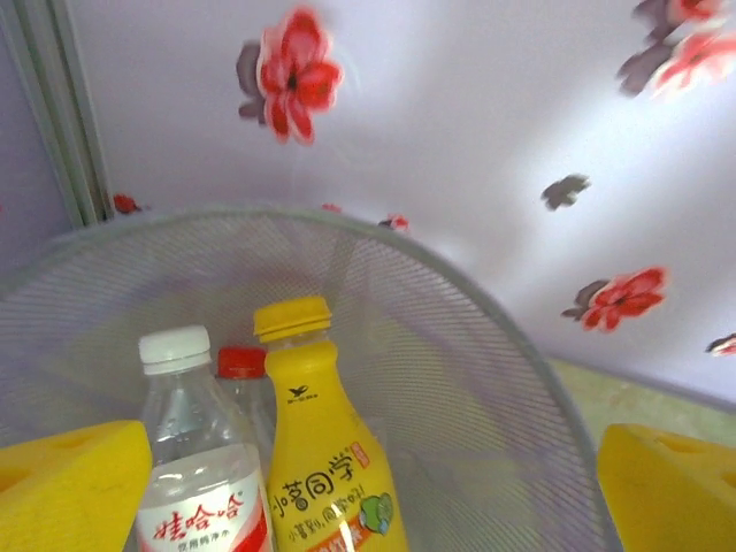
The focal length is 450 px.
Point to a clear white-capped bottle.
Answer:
[194, 470]

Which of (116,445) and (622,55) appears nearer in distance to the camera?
(116,445)

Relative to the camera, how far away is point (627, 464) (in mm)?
85

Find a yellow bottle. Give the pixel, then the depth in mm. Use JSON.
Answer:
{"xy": [328, 459], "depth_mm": 223}

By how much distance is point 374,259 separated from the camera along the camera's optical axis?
0.809 feet

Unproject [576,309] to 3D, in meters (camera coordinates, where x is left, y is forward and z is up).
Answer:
(-0.247, 0.533, -0.041)

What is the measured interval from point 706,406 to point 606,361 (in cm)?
15.2

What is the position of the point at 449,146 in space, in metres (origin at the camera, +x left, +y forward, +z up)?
(-0.073, 0.404, 0.115)

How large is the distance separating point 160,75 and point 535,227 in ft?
1.245

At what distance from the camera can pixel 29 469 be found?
7.2cm

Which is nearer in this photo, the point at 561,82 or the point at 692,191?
the point at 561,82

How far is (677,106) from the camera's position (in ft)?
1.143

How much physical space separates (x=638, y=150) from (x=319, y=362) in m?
0.327

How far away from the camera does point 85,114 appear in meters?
0.432

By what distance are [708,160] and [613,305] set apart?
0.194m

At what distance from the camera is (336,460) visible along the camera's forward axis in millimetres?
223

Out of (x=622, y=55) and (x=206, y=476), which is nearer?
(x=206, y=476)

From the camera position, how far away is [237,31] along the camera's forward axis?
1.174 ft

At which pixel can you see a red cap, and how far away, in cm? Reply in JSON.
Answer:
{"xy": [242, 363], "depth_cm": 28.3}

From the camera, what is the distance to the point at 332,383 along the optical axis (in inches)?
9.60
